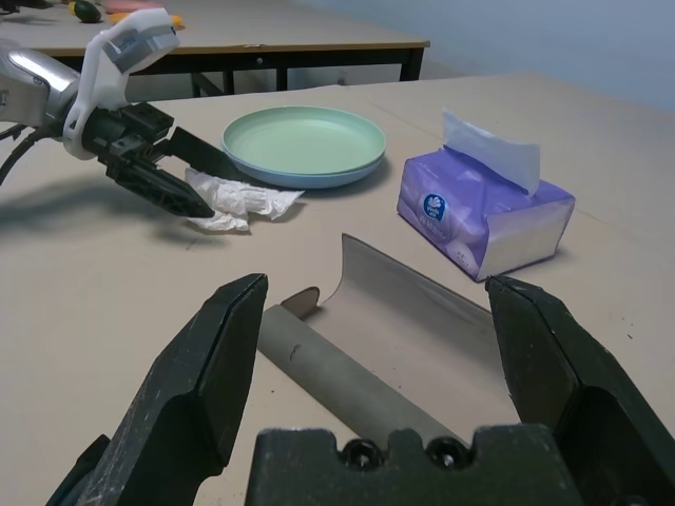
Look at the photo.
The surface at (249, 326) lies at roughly 0.105 metres from the camera.
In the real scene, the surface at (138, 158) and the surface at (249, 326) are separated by 0.260 metres, point to point.
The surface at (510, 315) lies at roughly 0.104 metres from the camera.
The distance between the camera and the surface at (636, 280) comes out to 0.358 metres.
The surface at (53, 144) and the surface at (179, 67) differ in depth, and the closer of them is the surface at (53, 144).
